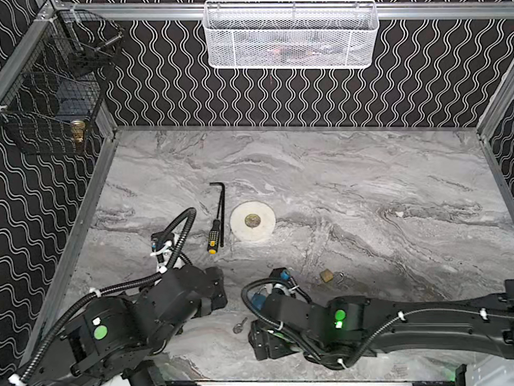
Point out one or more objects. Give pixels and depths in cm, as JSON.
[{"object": "white tape roll", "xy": [267, 220], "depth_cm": 101.1}]
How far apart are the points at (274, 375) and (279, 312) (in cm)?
30.2
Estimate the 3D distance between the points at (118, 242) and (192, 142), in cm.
36.2
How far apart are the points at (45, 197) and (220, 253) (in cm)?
43.0
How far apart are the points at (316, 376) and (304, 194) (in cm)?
44.7
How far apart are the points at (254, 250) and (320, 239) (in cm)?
16.7
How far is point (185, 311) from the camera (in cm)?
51.8
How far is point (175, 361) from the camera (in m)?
0.814
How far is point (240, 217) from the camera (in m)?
1.021
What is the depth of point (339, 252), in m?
0.963
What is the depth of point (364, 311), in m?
0.549
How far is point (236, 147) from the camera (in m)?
1.183
